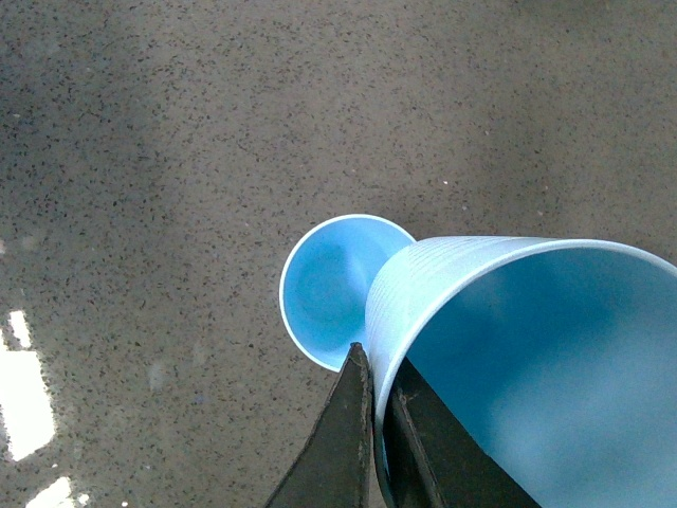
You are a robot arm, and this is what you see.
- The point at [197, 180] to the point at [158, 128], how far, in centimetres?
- 4.0 cm
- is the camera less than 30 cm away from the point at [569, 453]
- yes
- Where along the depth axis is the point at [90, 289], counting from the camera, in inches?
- 9.9 in
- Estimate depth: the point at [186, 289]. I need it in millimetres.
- 262 mm
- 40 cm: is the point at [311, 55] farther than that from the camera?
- no
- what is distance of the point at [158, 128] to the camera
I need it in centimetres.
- 26.4 cm
